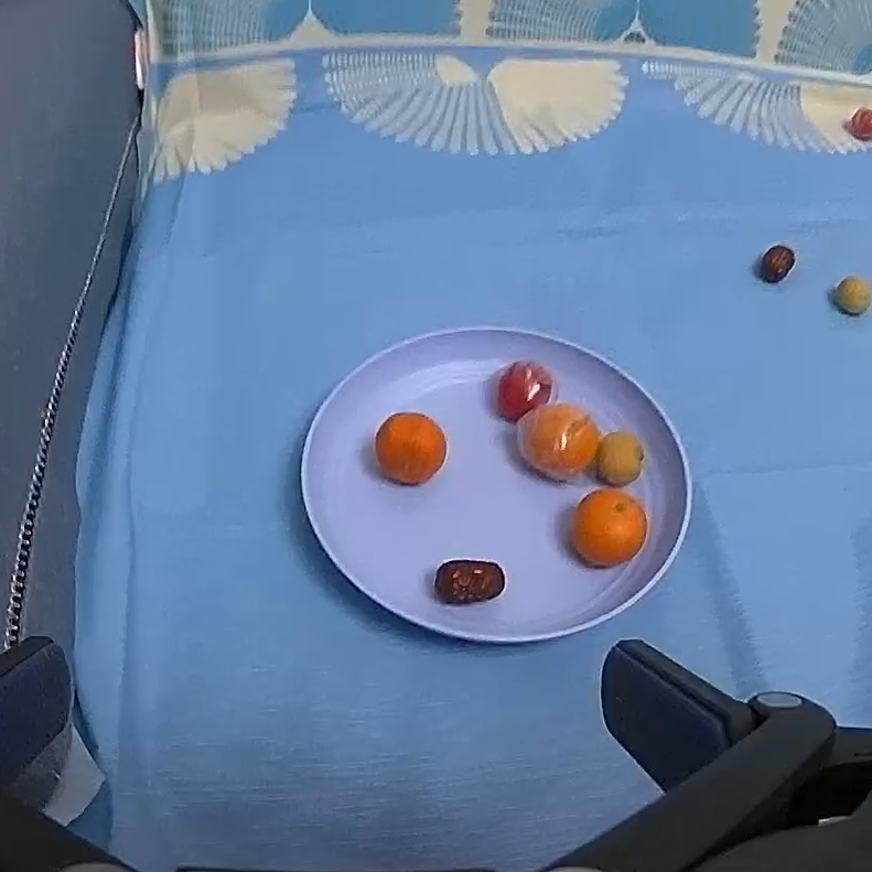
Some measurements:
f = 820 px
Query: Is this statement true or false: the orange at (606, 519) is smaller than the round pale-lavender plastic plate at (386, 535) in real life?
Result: true
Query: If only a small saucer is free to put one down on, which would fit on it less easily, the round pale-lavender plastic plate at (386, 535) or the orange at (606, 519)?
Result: the round pale-lavender plastic plate
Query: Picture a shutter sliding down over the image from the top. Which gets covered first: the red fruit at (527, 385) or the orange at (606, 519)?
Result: the red fruit
